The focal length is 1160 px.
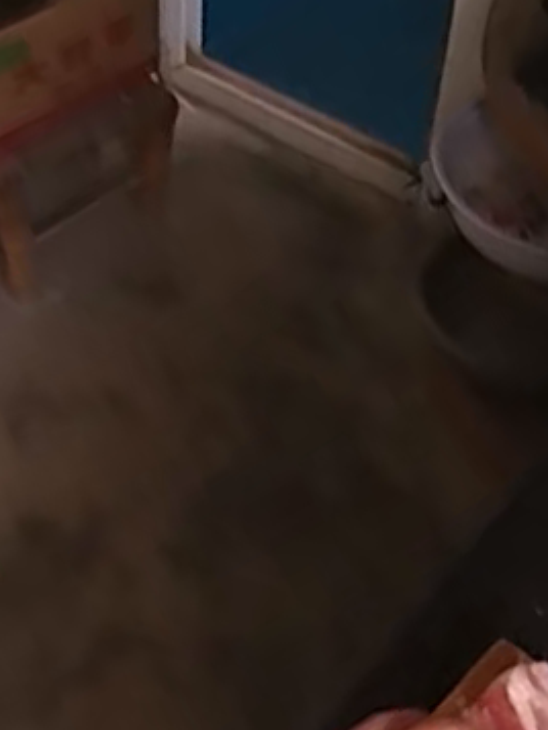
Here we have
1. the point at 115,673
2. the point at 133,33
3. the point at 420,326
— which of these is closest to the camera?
the point at 115,673

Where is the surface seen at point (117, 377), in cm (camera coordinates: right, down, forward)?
(-24.5, 1.8, 183.0)

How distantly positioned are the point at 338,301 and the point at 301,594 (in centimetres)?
46.9

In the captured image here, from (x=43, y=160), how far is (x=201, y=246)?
294 mm

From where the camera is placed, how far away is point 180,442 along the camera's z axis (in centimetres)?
176.7

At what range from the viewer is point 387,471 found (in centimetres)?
167.4

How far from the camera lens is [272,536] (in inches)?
66.04

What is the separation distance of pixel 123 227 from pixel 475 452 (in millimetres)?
737

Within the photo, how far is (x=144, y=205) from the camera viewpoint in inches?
79.50

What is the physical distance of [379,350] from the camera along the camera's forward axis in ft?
5.81

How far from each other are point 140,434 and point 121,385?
9.1 centimetres

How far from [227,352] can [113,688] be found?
0.54m

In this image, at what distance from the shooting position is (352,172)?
6.737ft

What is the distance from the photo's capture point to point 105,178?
2093 millimetres

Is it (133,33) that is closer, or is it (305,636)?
(305,636)

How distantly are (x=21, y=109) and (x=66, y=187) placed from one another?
0.826 feet

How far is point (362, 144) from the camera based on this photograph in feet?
7.00

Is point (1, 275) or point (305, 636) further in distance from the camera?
point (1, 275)

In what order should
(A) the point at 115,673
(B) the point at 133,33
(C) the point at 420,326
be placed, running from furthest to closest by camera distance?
(B) the point at 133,33 > (C) the point at 420,326 > (A) the point at 115,673

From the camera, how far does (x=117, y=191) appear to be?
2078 millimetres

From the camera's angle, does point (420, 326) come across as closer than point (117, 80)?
Yes

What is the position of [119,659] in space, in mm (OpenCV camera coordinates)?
(-207, 395, 1588)

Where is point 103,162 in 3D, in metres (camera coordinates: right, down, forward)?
(-0.301, -0.358, 2.049)
